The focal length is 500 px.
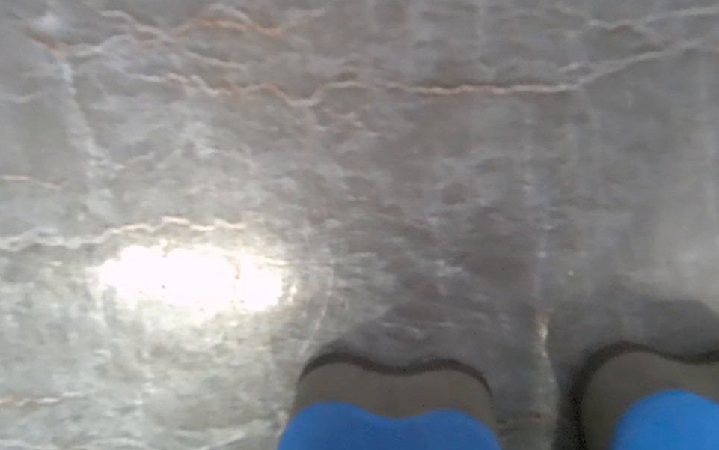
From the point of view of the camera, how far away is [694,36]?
8.0 cm

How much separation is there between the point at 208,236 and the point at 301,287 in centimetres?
1.9

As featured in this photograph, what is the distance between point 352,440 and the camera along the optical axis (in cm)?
7.8

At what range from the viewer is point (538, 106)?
0.085 meters

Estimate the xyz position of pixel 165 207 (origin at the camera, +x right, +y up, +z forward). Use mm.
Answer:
(-35, 3, 94)

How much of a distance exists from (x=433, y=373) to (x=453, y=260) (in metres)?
0.020

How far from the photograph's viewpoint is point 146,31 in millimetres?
87

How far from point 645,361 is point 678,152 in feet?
0.112

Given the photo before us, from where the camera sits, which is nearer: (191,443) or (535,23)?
(535,23)

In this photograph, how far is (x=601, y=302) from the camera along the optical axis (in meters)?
0.092

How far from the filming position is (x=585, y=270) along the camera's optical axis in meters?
0.090

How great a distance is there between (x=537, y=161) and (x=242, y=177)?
0.052m

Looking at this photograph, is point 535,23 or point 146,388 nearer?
point 535,23

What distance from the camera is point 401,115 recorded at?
3.43 inches

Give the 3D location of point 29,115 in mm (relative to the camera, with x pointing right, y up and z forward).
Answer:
(-58, 18, 92)

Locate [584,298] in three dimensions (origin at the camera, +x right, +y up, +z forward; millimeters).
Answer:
(42, -13, 92)

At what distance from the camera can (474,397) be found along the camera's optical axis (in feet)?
0.280

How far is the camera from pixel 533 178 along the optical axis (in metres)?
0.087

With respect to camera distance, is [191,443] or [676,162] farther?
[191,443]

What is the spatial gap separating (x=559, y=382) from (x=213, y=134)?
7.8 centimetres

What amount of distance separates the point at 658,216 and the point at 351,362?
60mm
